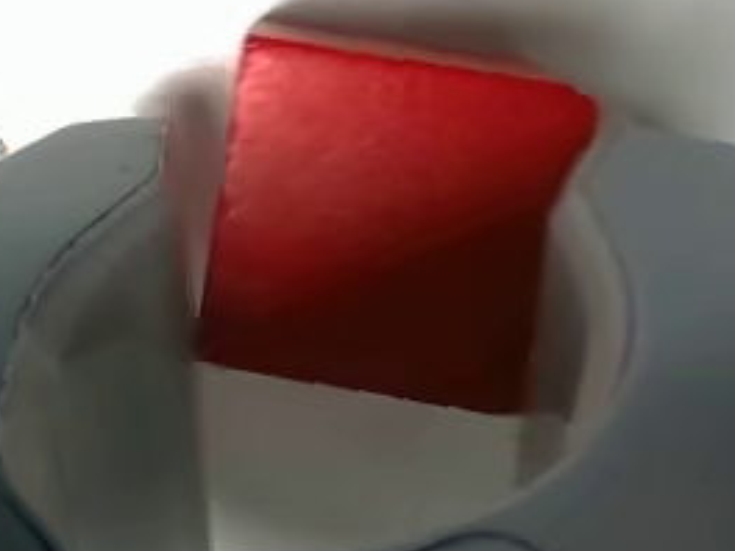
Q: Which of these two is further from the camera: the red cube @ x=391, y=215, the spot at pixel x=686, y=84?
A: the spot at pixel x=686, y=84
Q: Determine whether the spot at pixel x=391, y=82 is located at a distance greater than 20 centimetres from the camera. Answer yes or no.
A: no
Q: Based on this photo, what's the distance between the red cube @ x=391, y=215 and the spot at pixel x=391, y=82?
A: approx. 1.4 centimetres
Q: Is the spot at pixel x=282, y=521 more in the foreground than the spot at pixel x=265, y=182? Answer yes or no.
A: no
